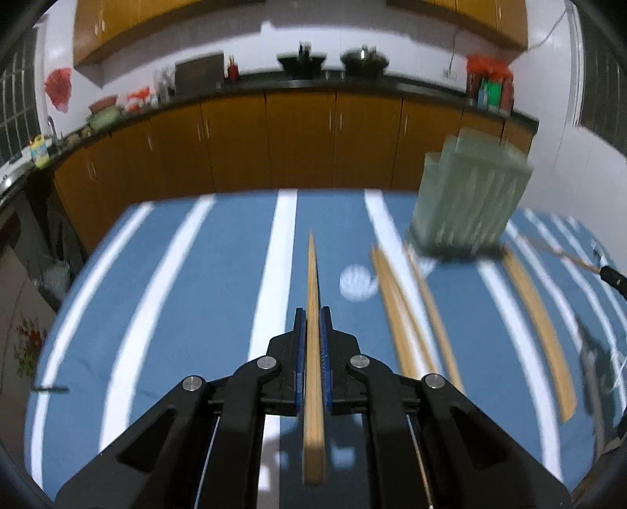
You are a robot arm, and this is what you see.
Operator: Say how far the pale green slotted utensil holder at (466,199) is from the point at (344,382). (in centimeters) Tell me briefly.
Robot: About 22.9 centimetres apart.
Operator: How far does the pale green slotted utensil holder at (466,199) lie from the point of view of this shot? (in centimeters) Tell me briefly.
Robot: 21.1 centimetres or so.
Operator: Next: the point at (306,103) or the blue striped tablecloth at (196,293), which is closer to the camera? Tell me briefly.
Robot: The blue striped tablecloth at (196,293) is nearer the lens.
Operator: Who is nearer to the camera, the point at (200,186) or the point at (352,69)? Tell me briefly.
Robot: The point at (352,69) is nearer.
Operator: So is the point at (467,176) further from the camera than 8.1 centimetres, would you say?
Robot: Yes.
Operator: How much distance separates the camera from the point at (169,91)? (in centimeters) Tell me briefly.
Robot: It's roughly 133.3 centimetres from the lens.
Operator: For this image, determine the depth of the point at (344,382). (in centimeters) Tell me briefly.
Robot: Roughly 6.7 centimetres.
